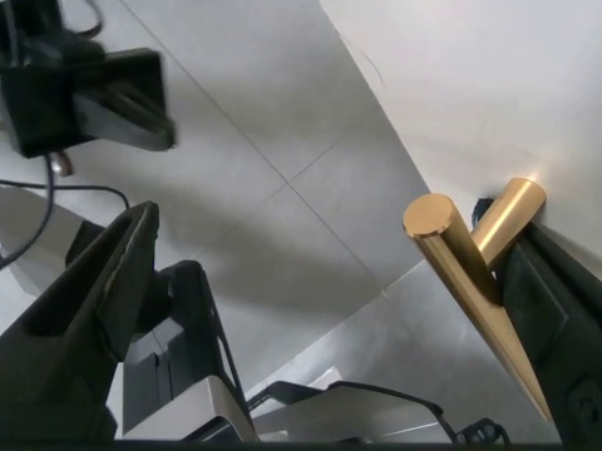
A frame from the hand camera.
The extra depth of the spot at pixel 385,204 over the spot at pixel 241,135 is 163 mm.
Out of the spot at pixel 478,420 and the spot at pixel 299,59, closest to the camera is the spot at pixel 299,59.
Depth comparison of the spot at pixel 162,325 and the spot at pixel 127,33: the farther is the spot at pixel 162,325.
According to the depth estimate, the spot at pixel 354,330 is 936 mm from the camera.
